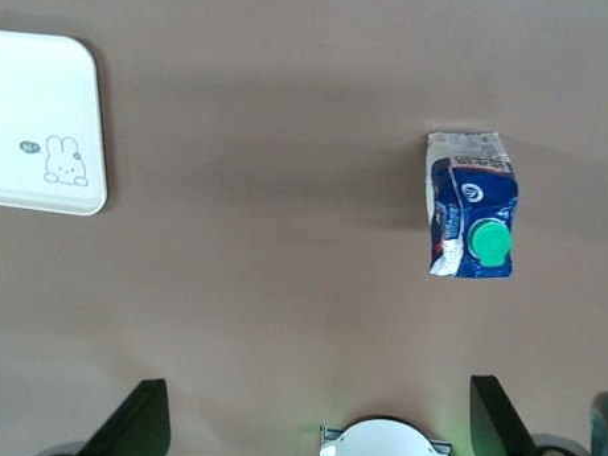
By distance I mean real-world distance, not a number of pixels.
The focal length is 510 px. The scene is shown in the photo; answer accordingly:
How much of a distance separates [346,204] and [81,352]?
470 mm

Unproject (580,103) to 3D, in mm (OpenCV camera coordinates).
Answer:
(291, -130, 504)

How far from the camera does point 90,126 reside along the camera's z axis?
0.635 metres

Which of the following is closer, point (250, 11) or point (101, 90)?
point (250, 11)

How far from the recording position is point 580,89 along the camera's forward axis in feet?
1.636

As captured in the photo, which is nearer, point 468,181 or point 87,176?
point 468,181

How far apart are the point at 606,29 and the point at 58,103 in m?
0.617

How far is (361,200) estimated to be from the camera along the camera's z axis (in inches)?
23.69

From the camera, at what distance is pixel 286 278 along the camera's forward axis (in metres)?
0.667

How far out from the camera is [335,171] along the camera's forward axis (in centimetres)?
59.4

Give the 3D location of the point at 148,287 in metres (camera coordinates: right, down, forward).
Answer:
(-0.208, 0.080, 0.720)

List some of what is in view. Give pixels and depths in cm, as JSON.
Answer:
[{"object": "milk", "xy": [468, 220], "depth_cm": 38.0}]

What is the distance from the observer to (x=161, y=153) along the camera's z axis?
63.4cm

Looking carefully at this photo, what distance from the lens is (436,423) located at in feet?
2.334

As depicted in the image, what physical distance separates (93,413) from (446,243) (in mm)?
686

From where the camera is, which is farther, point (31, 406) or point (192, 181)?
point (31, 406)

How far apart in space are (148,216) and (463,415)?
0.498m

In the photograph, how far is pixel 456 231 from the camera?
1.256 ft
